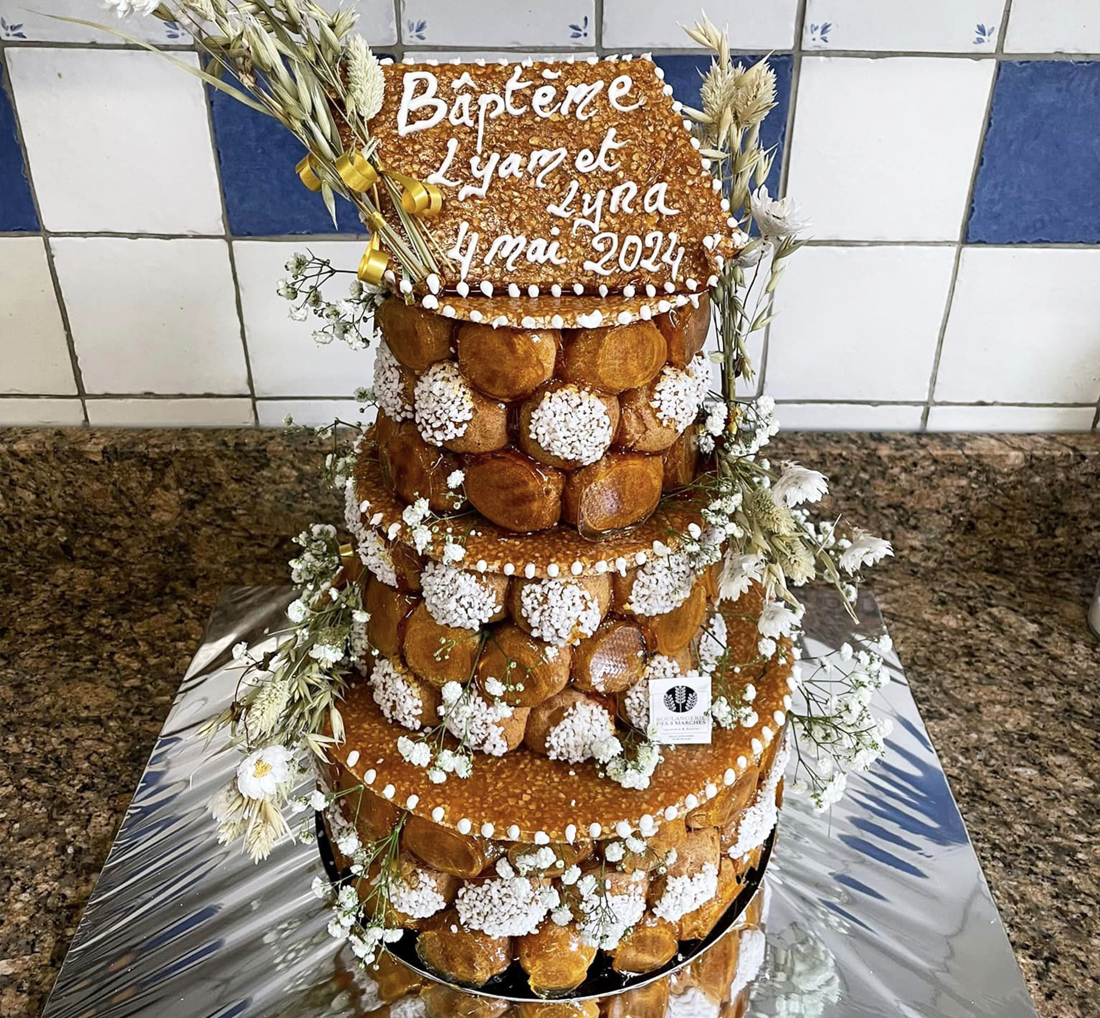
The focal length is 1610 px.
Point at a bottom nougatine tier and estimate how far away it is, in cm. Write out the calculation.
Pixel: (557, 848)
Edge pixels: (335, 861), (771, 831)
Apparent size = sqrt((771 - 335)^2 + (861 - 831)^2) = 437 px
Actual size: about 19.9 cm
Depth = focal length * actual size / apparent size = 1610 * 19.9 / 437 = 73.3 cm
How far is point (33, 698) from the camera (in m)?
0.98
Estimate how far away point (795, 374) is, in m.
1.02
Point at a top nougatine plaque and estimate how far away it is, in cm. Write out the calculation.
Pixel: (555, 180)
Edge pixels: (377, 115), (734, 250)
Apparent size = sqrt((734 - 377)^2 + (250 - 115)^2) = 382 px
Actual size: about 15.7 cm
Depth = focal length * actual size / apparent size = 1610 * 15.7 / 382 = 66.2 cm
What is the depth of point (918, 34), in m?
0.91
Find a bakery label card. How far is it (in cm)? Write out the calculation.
Pixel: (680, 709)
Edge pixels: (677, 744), (683, 675)
Apparent size = sqrt((683 - 677)^2 + (744 - 675)^2) = 69 px
Actual size: about 3.1 cm
Depth = focal length * actual size / apparent size = 1610 * 3.1 / 69 = 72.3 cm
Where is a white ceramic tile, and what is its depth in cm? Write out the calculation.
Pixel: (116, 141)
Edge pixels: (8, 51), (221, 229)
Apparent size = sqrt((221 - 8)^2 + (229 - 51)^2) = 278 px
Actual size: about 16.2 cm
Depth = focal length * actual size / apparent size = 1610 * 16.2 / 278 = 93.8 cm
